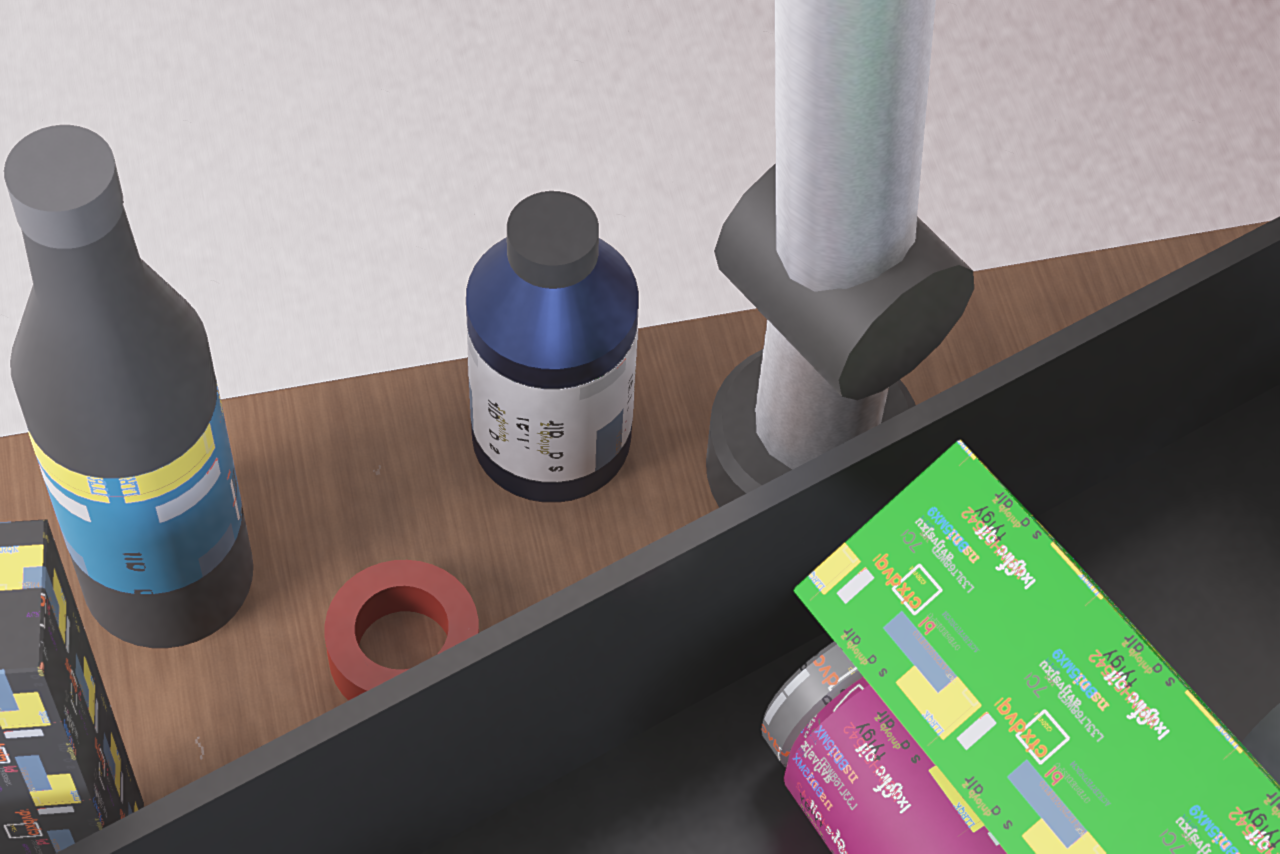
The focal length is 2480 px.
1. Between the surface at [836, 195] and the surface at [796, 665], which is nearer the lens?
surface at [836, 195]
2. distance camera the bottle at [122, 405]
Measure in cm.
74
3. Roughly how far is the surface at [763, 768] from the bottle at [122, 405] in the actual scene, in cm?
25
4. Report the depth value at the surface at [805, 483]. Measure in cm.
76
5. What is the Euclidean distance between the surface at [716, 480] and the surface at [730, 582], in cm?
10
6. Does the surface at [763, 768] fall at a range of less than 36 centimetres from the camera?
Nope.
